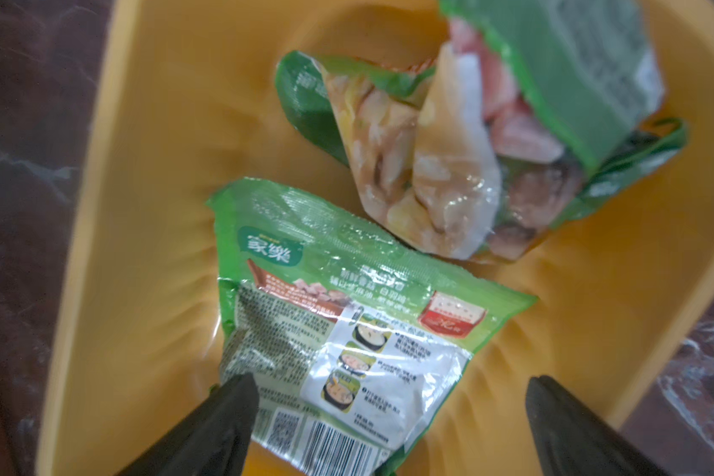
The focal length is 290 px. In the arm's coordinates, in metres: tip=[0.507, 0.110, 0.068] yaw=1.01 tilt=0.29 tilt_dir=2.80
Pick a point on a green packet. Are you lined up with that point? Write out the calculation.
Green packet: pixel (357, 324)
Going straight down, the gripper lands at: (395, 332)
Offset right in the picture ~ -0.017 m
Offset up in the picture ~ 0.002 m
Picture right, in the arm's axes = (cos(yaw), sin(yaw)) = (cos(1.01), sin(1.01)) = (0.532, 0.847)
Picture up, in the arm's axes = (-sin(yaw), cos(yaw)) = (-0.847, 0.532)
Move = offset right * picture right + offset up * picture up = -0.017 * (0.532, 0.847) + 0.002 * (-0.847, 0.532) = (-0.011, -0.013) m
Goal = tip + move = (0.507, 0.110) + (-0.011, -0.013) = (0.496, 0.097) m
Length of the move = sqrt((-0.011)**2 + (-0.013)**2) = 0.017 m
Lined up (within 0.02 m)? 0.017 < 0.02, so yes
